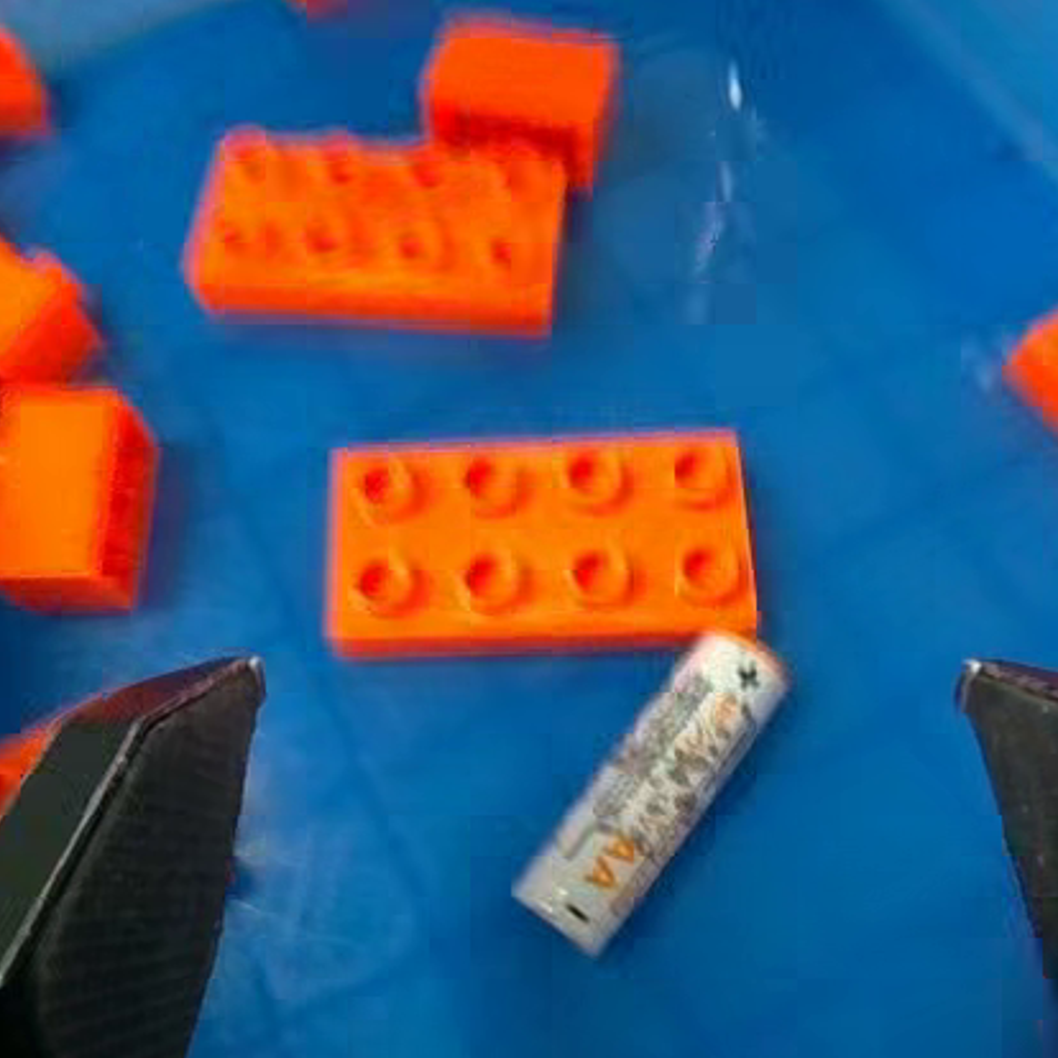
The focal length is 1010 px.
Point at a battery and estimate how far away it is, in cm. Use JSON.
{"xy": [660, 778], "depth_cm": 13.7}
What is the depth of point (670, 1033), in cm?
13.4
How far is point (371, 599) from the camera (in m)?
0.150
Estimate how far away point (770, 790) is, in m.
0.144
